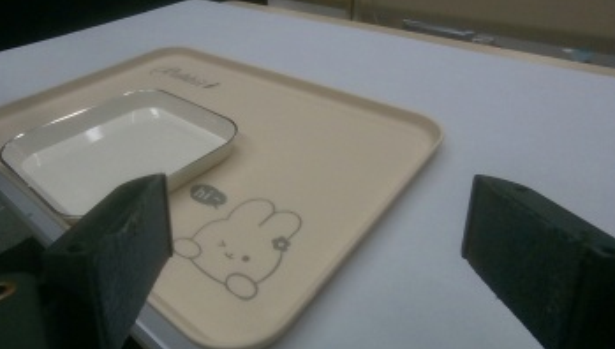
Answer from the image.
How far is the spot at pixel x=237, y=214 from where the picture was taken (meters)?
=> 0.258 metres
How far is the spot at pixel x=520, y=203 from where the picture was taken (meters)?
=> 0.086 metres
How far is the spot at pixel x=441, y=168 from where the picture was taken (meters)?
=> 0.310 metres
